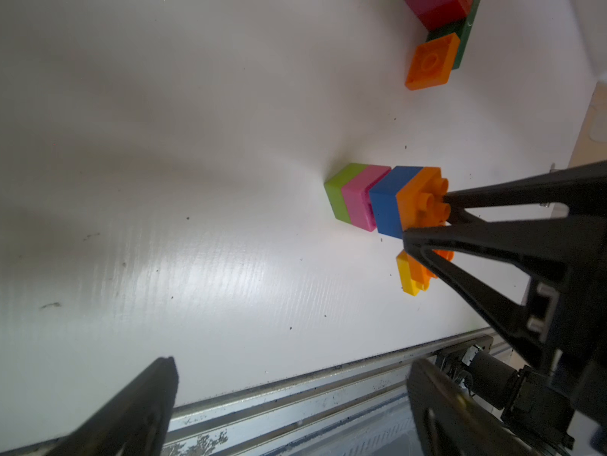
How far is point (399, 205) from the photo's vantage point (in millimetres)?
158

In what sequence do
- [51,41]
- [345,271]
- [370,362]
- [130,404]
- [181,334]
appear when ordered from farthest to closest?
[370,362] → [345,271] → [181,334] → [51,41] → [130,404]

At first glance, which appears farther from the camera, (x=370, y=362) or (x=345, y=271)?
(x=370, y=362)

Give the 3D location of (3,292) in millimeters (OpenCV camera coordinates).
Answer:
(-132, 26, 104)

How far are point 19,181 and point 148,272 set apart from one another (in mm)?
64

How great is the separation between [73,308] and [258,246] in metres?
0.102

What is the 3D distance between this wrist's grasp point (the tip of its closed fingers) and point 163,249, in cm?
9.4

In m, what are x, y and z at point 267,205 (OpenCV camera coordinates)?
(-0.024, -0.014, 0.169)

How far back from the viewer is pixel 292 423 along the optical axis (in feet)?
0.760

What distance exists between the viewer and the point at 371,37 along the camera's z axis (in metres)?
0.187

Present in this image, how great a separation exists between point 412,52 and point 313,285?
198mm

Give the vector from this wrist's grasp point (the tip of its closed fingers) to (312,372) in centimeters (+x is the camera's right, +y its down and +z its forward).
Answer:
(1.2, 7.4, 13.8)

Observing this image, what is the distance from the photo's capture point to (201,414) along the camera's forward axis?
6.81 inches

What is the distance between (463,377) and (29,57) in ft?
1.793

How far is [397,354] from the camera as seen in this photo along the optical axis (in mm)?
315

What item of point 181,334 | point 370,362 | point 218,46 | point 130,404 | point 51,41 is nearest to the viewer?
point 130,404

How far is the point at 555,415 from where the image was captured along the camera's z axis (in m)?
0.329

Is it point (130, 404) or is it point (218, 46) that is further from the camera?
point (218, 46)

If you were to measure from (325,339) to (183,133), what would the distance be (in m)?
0.194

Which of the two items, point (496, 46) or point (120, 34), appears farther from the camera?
point (496, 46)

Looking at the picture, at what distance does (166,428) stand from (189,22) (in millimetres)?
165

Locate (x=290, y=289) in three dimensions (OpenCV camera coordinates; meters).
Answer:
(-0.010, 0.045, 0.197)

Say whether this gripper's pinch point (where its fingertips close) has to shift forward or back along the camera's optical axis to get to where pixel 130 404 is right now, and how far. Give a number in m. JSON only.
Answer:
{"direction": "back", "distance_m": 0.028}

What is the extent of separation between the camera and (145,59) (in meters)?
0.115

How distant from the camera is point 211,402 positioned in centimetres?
17.8

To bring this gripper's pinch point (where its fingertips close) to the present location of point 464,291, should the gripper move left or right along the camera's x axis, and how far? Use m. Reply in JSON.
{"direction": "right", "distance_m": 0.096}

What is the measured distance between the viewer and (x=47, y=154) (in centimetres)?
10.3
